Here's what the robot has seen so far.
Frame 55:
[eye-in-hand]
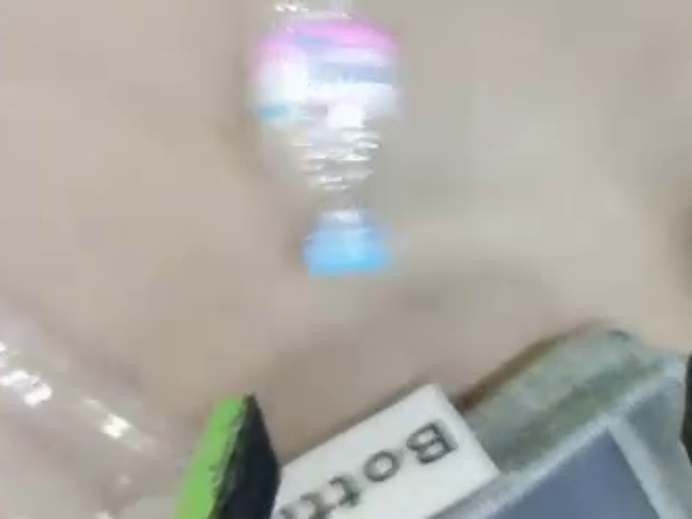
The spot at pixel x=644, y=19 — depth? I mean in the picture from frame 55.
34.5 cm.

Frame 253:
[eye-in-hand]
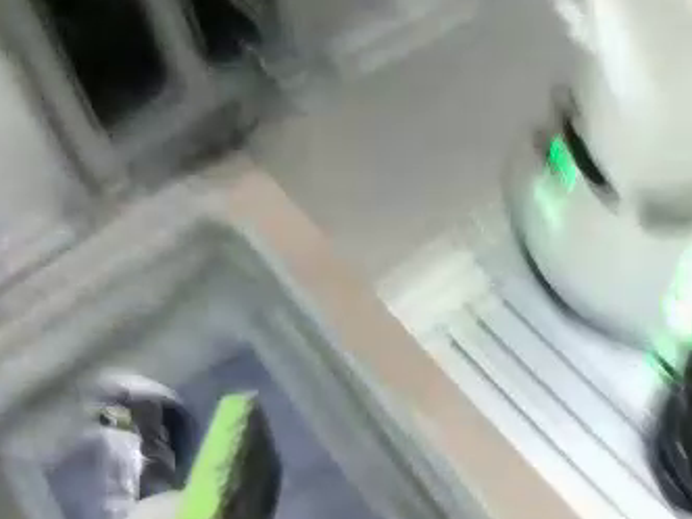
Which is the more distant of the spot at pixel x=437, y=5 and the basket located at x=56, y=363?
The spot at pixel x=437, y=5.

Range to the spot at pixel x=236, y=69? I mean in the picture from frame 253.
171.0 cm.

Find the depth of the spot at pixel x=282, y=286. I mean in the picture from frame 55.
32.9 cm.

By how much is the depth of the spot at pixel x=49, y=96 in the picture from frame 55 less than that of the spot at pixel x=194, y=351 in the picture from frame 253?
14.9 cm.

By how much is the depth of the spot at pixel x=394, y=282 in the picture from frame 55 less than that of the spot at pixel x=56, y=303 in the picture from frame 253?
7.7 cm.

